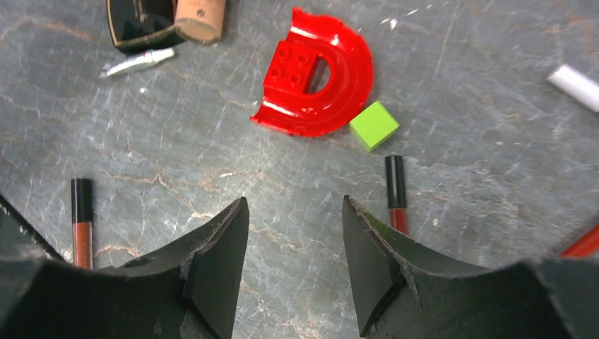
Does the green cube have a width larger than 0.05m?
no
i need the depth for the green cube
0.213m
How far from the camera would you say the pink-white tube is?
0.211m
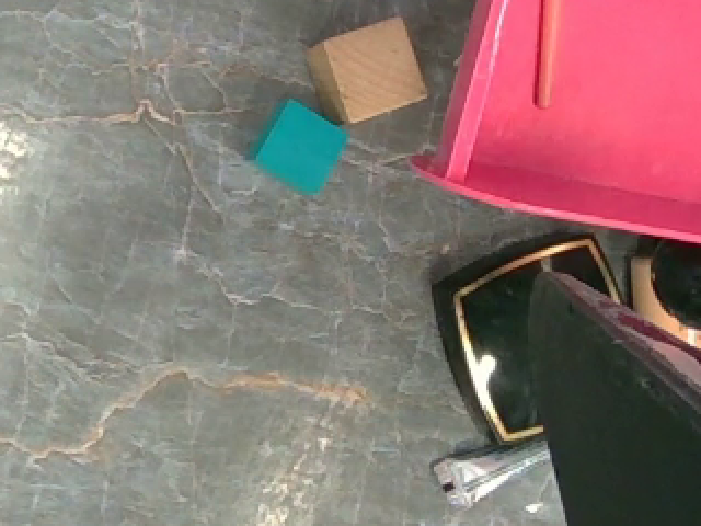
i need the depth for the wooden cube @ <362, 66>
0.324m
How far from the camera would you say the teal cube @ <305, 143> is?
0.326m
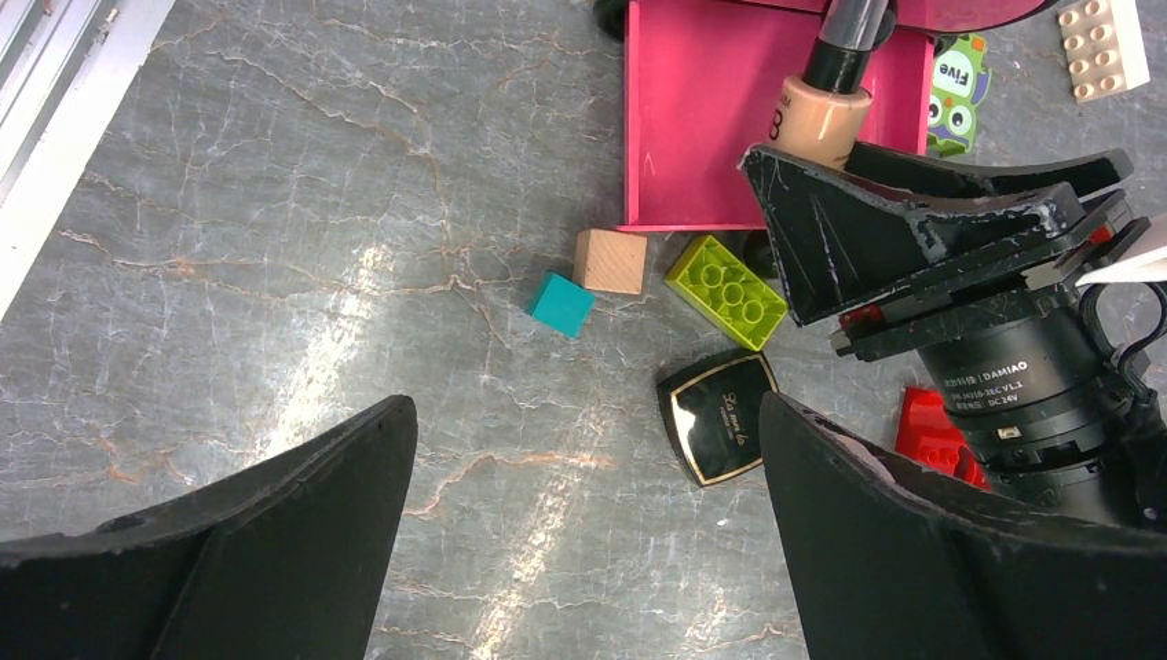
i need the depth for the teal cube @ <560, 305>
0.298m
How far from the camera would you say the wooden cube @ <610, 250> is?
0.297m
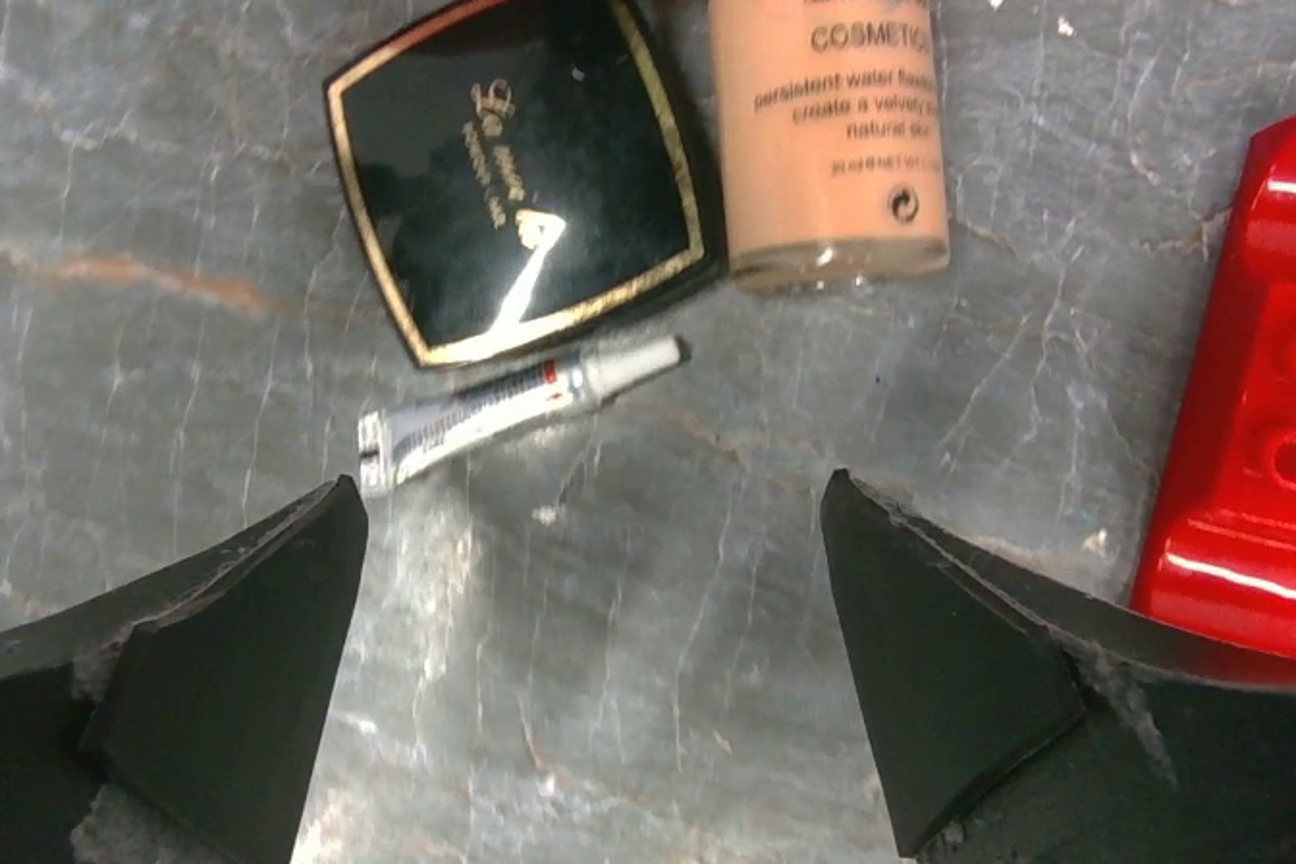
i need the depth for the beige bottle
0.127m
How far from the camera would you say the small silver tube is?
0.171m
